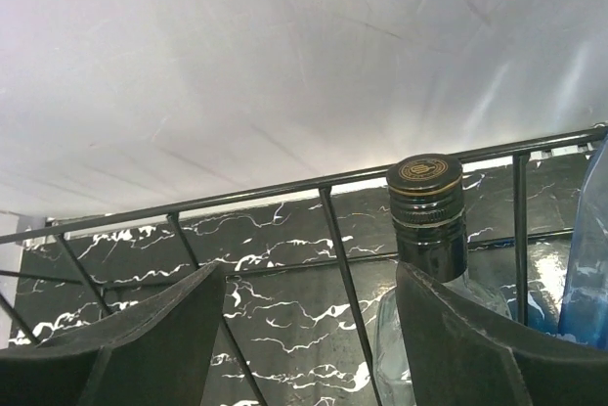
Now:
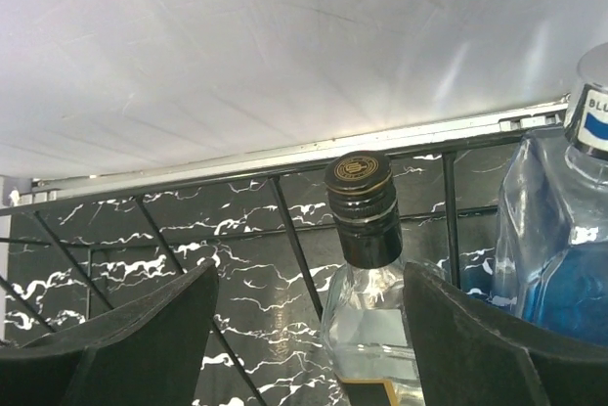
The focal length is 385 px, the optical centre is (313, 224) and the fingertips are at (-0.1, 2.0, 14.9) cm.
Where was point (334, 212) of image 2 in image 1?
[396, 218]
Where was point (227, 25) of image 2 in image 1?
[273, 41]
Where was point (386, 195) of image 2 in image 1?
[455, 199]
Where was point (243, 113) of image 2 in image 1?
[274, 144]
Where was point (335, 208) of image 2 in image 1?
[398, 213]
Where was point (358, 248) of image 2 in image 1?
[421, 258]
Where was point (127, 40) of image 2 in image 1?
[169, 57]
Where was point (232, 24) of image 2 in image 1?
[278, 40]
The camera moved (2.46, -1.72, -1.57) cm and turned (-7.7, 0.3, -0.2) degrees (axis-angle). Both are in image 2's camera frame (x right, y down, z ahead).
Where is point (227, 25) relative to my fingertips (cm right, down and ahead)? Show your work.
Match in image 1: (273, 41)
Lens distortion: small
Corrected for the turn = (273, 41) rotated by (7.7, -0.3, 0.2) degrees = (269, -27)
Disparity in y = -27 - 25 = -52 px
Pixels from centre = -27 - 224 = -251 px
Depth = (focal length × move down - pixels from centre × move ahead) / disparity = (385 × (-1.72) - (-251) × (-1.57)) / (-52) = (-662.2 - 394.07) / (-52) = -1056.27 / (-52) = 20.3 cm
Right of the camera = (x - centre x) × depth / focal length = (227 - 313) × 20.3 / 385 = -4.5 cm
Down from the camera = (y - centre y) × depth / focal length = (25 - 224) × 20.3 / 385 = -10.5 cm
From the fingertips = (right, down, depth) - fingertips = (-4.5, -10.5, 20.3) - (-0.1, 2.0, 14.9) = (-4.4, -12.5, 5.4) cm
Between the fingers? no
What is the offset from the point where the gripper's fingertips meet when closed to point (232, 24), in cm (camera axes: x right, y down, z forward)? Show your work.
Match in image 1: (278, 40)
Lens distortion: small
Corrected for the turn = (278, 40) rotated by (7.7, -0.3, 0.2) degrees = (274, -29)
Disparity in y = -29 - 24 = -53 px
Pixels from centre = -29 - 224 = -253 px
Depth = (focal length × move down - pixels from centre × move ahead) / disparity = (385 × (-1.72) - (-253) × (-1.57)) / (-53) = (-662.2 - 397.21) / (-53) = -1059.41 / (-53) = 20.0 cm
Right of the camera = (x - centre x) × depth / focal length = (232 - 313) × 20.0 / 385 = -4.2 cm
Down from the camera = (y - centre y) × depth / focal length = (24 - 224) × 20.0 / 385 = -10.4 cm
From the fingertips = (right, down, depth) - fingertips = (-4.2, -10.4, 20.0) - (-0.1, 2.0, 14.9) = (-4.1, -12.4, 5.1) cm
Between the fingers? no
